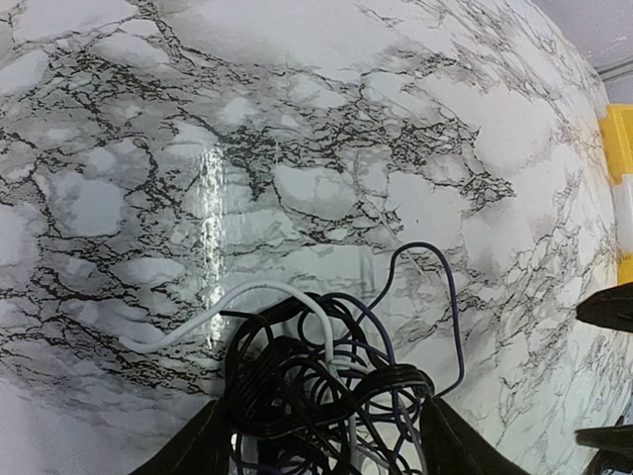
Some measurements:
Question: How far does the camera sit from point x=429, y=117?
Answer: 18.1 centimetres, roughly.

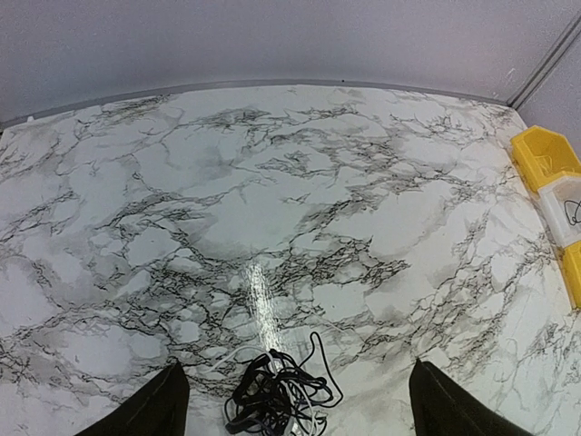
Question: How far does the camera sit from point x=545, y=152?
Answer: 53.3 centimetres, roughly.

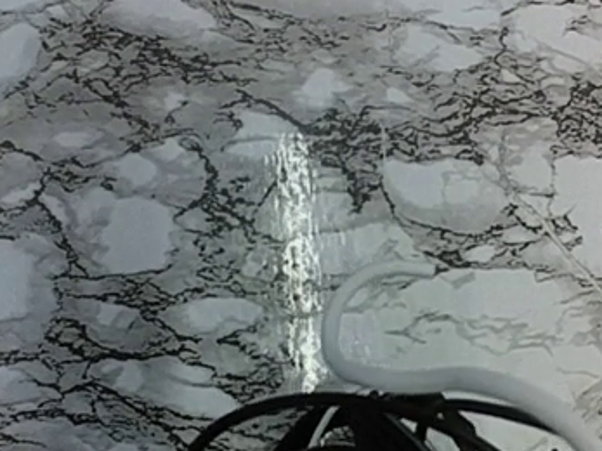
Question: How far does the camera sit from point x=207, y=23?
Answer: 17.2 centimetres, roughly.

